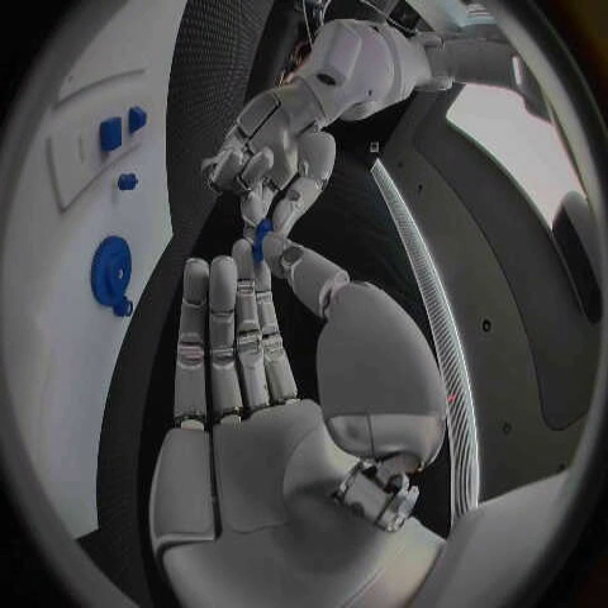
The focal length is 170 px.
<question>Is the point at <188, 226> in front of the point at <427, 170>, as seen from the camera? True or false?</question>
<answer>True.</answer>
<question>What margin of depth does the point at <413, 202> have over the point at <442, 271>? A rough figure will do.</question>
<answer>0.4m.</answer>
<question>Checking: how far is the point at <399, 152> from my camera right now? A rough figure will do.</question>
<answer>1.9m.</answer>
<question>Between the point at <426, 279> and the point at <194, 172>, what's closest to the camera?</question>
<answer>The point at <194, 172>.</answer>
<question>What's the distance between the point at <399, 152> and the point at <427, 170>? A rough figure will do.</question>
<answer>0.7m.</answer>
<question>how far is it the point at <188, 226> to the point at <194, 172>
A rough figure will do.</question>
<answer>0.1m.</answer>
